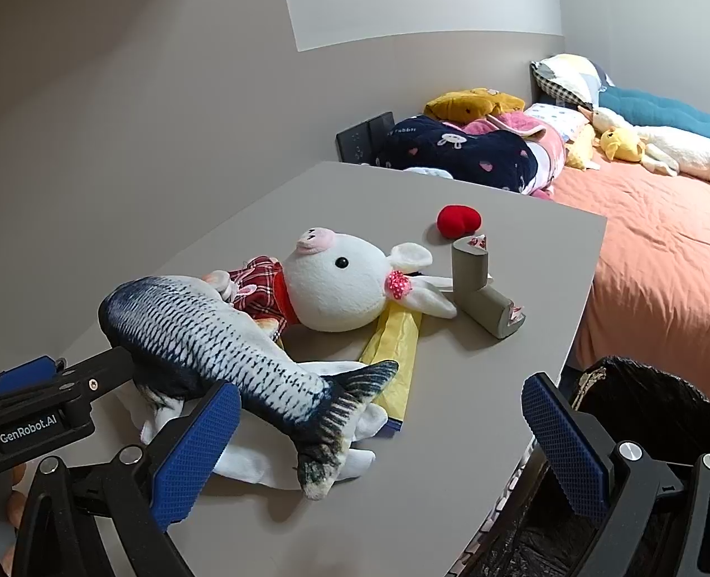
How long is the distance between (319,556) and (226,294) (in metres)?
0.187

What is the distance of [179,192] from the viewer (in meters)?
0.445

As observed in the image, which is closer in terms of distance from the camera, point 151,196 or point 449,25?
point 151,196

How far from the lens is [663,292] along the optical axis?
1.813 ft

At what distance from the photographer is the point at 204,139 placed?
44.1 centimetres

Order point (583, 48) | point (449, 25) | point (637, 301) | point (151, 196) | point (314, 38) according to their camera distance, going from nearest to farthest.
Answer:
point (151, 196) → point (314, 38) → point (637, 301) → point (449, 25) → point (583, 48)

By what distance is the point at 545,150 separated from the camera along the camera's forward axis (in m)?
0.744

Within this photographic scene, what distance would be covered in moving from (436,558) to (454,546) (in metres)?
0.012

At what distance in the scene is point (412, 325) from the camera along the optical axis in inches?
10.03

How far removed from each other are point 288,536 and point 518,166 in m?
0.604

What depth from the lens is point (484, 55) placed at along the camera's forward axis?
936 millimetres

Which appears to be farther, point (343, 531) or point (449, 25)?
point (449, 25)

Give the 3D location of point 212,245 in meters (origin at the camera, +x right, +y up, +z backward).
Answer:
(-0.206, 0.061, -0.463)

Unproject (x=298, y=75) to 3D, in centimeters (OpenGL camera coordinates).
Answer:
(-10.5, 36.8, -50.9)

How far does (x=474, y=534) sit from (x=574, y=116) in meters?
1.640

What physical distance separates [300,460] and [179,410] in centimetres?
7.6

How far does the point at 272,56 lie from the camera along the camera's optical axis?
45.7cm

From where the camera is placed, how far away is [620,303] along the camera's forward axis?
2.013ft

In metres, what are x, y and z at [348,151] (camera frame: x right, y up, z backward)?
(-0.017, 0.274, -0.651)

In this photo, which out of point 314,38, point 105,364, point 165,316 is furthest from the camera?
point 314,38

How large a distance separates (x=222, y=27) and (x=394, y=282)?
465 mm

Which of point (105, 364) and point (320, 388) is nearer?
point (105, 364)

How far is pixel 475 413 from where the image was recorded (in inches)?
8.20
